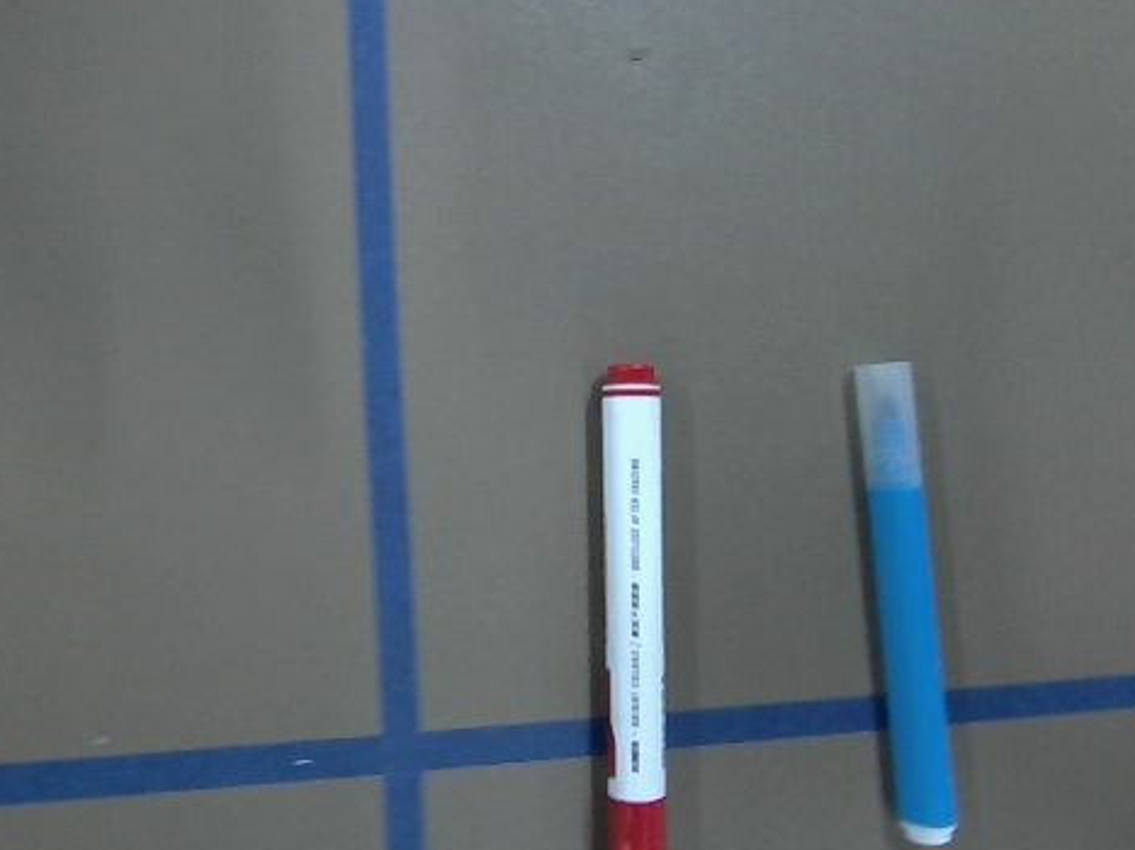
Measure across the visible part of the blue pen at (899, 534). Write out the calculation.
Actual span ≈ 13.1 cm
Edge pixels: (883, 365), (930, 844)
Apparent span = sqrt((930 - 883)^2 + (844 - 365)^2) = 481 px
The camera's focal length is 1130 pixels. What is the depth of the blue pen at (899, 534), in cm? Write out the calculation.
Depth = focal length * actual span / apparent span = 1130 * 13.1 / 481 = 30.8 cm
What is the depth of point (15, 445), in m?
0.281
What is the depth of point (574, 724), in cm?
30.3
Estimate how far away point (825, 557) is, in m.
0.321
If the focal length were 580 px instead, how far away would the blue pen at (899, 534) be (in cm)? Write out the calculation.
Depth = focal length * actual span / apparent span = 580 * 13.1 / 481 = 15.8 cm
